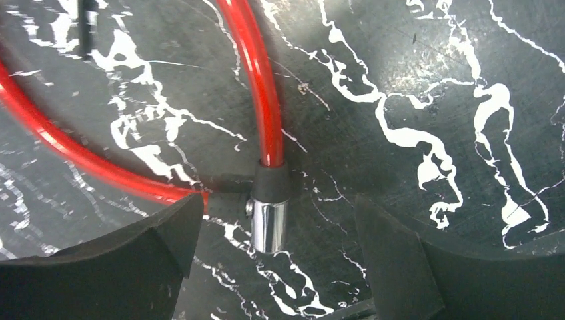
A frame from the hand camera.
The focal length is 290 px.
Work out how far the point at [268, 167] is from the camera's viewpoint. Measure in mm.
Approximately 168 mm
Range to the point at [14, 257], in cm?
Approximately 25.9 cm
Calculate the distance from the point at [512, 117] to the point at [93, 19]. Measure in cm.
Approximately 24.0 cm
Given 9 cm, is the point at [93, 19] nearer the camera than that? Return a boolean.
False
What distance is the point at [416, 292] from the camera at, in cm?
Approximately 8.6 cm
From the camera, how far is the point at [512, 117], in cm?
Approximately 15.5 cm
